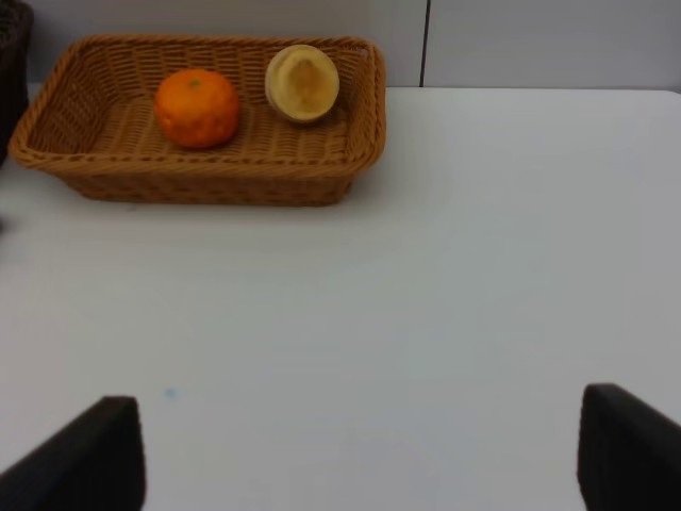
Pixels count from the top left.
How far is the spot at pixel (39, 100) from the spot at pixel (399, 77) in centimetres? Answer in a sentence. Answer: Going straight from the spot at pixel (39, 100) to the spot at pixel (399, 77) covers 35.2 cm.
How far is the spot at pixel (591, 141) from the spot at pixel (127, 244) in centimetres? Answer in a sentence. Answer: Going straight from the spot at pixel (591, 141) to the spot at pixel (127, 244) covers 43.7 cm.
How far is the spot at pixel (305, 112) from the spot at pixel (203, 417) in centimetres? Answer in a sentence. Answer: Going straight from the spot at pixel (305, 112) to the spot at pixel (203, 417) covers 30.9 cm.
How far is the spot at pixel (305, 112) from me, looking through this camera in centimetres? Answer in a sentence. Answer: The spot at pixel (305, 112) is at a depth of 60.7 cm.
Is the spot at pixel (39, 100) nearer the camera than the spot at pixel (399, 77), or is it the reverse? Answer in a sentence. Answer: Between the spot at pixel (39, 100) and the spot at pixel (399, 77), the one closer to the camera is the spot at pixel (39, 100).
